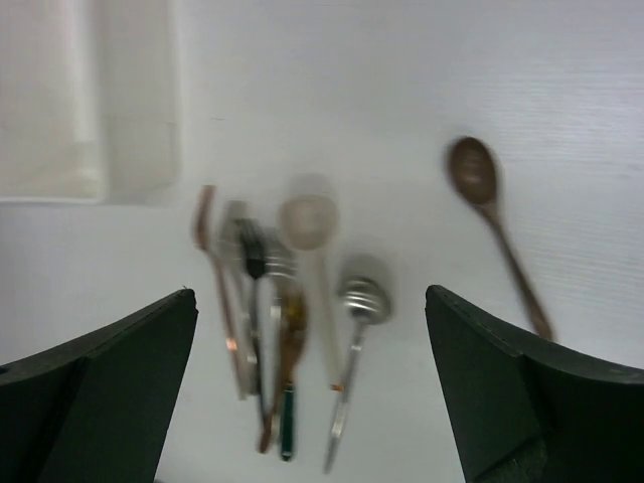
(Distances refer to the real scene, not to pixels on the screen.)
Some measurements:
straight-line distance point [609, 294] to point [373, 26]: 24.9 cm
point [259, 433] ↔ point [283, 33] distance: 37.1 cm
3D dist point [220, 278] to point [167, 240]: 7.2 cm
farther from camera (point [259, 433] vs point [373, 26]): Point [259, 433]
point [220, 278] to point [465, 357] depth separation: 27.4 cm
